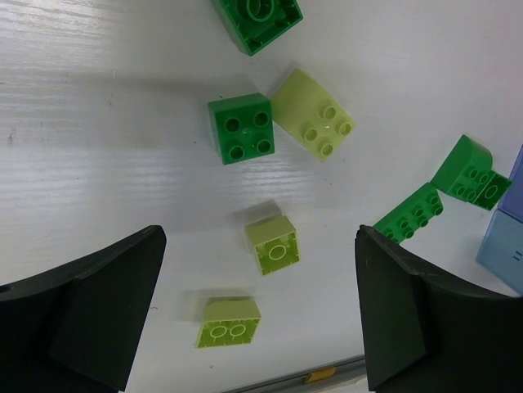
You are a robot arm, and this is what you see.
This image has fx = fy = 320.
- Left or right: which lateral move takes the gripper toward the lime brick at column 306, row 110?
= right
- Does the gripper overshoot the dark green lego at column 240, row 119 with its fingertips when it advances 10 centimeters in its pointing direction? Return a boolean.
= true
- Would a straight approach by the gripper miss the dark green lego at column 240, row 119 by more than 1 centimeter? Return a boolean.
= true
